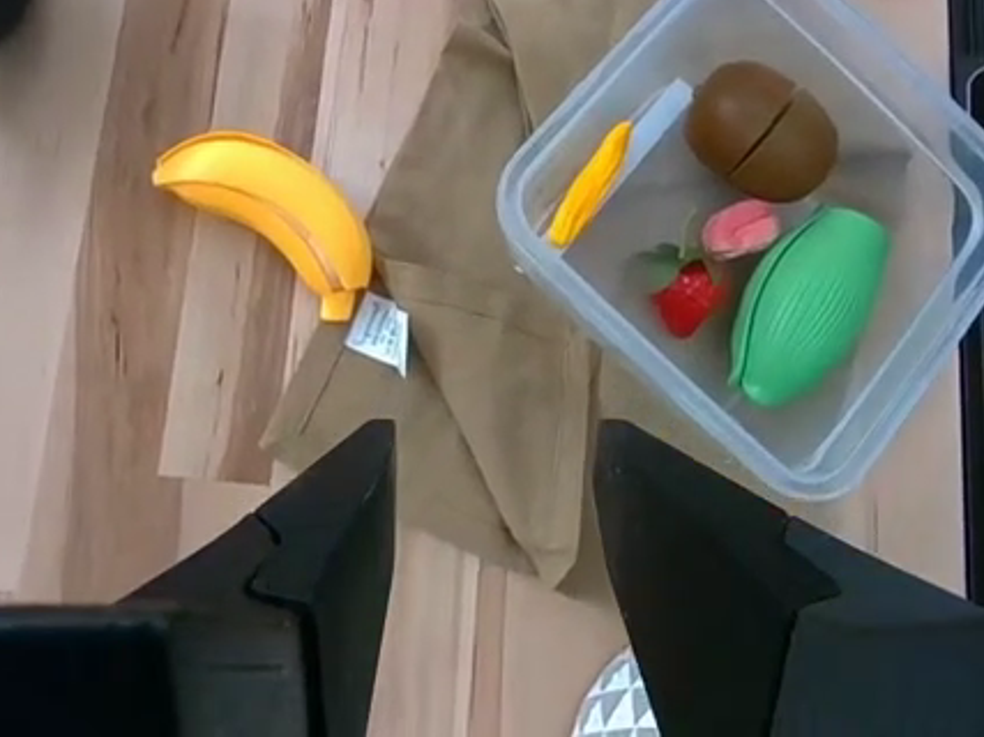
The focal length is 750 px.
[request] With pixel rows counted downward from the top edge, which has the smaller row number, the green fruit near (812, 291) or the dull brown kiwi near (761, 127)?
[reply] the dull brown kiwi
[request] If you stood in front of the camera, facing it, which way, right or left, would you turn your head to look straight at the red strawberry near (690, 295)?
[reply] left
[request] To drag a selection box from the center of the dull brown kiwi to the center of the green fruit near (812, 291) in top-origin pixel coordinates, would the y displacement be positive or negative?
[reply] positive
